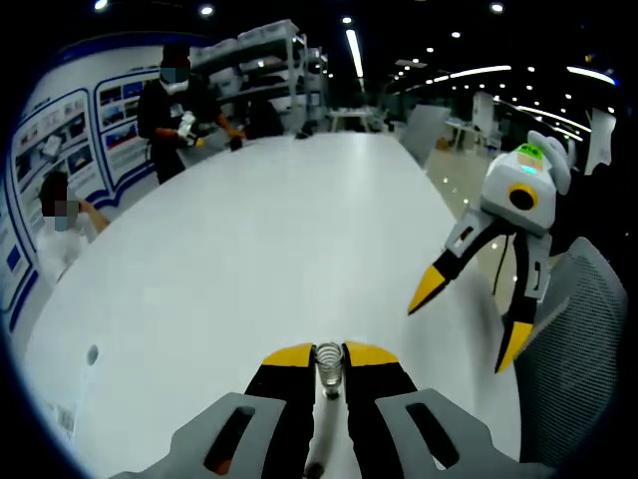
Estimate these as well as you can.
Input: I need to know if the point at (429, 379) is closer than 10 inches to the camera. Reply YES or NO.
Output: YES
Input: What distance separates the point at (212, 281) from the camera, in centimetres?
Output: Somewhere near 28.4 centimetres.
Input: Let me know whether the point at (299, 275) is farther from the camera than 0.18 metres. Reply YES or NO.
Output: YES
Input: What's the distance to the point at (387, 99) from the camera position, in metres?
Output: The depth is 3.994 metres.
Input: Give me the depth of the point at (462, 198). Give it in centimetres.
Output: Somewhere near 216.3 centimetres.
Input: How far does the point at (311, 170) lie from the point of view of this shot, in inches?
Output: 25.9 inches, roughly.
